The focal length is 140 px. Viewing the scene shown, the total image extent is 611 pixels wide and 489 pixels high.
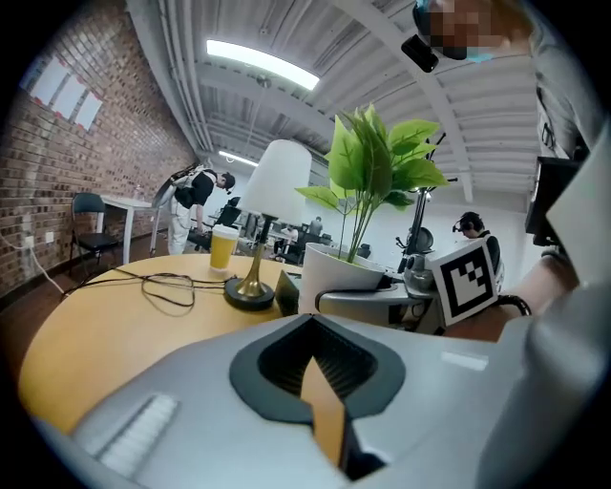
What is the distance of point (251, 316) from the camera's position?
273 millimetres

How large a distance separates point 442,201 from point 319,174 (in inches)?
130.75

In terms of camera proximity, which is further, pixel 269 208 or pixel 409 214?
pixel 409 214

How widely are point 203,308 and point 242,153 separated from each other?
5.553 metres

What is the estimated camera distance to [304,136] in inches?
109.08

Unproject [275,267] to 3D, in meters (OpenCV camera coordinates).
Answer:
(-0.167, 0.112, 0.671)

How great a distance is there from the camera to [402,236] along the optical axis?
11.732ft

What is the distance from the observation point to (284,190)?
0.898 ft

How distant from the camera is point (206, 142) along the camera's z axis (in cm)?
294.4

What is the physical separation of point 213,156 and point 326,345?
5392 millimetres

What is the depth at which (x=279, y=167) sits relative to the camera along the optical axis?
0.264m

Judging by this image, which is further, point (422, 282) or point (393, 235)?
point (393, 235)

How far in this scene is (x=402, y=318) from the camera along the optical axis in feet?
0.411

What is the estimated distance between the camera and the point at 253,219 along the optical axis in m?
5.149

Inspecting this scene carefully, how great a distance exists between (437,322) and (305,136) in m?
3.619

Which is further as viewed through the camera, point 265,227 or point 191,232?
point 191,232

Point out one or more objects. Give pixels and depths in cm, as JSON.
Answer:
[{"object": "pot", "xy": [333, 272], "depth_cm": 15.9}]

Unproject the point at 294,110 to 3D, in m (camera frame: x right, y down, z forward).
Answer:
(-0.254, -2.108, 1.792)
